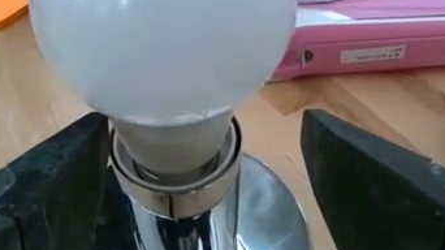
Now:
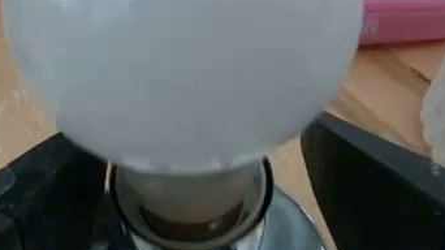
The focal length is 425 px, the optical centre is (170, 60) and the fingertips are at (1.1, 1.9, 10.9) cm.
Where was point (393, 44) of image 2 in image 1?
[420, 69]
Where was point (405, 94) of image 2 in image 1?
[435, 118]
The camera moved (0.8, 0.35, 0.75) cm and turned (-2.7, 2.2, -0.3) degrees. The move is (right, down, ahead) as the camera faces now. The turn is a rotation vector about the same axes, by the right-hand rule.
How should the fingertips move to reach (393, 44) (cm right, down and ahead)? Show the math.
Same point in image 1: (420, 69)
Lens distortion: small
Corrected for the turn = (420, 69) rotated by (2.7, -2.2, 0.3) degrees = (399, 50)
Shift in x = 399 - 393 = 6 px, too small to triangulate
Estimated depth ~ 25.4 cm
Right of the camera ~ 13.5 cm
Down from the camera ~ -1.0 cm
Offset = (right, down, depth) - fingertips = (13.5, -1.0, 25.4) - (1.1, 1.9, 10.9) = (12.4, -2.9, 14.5) cm
Between the fingers? no
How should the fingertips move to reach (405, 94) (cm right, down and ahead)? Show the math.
Same point in image 1: (435, 118)
Lens distortion: small
Corrected for the turn = (435, 118) rotated by (2.7, -2.2, 0.3) degrees = (411, 98)
Shift in x = 411 - 405 = 6 px, too small to triangulate
Estimated depth ~ 22.4 cm
Right of the camera = (x - centre x) * depth / focal length = (405 - 170) * 22.4 / 425 = 12.4 cm
Down from the camera = (y - centre y) * depth / focal length = (94 - 60) * 22.4 / 425 = 1.8 cm
Offset = (right, down, depth) - fingertips = (12.4, 1.8, 22.4) - (1.1, 1.9, 10.9) = (11.3, -0.1, 11.5) cm
Between the fingers? no
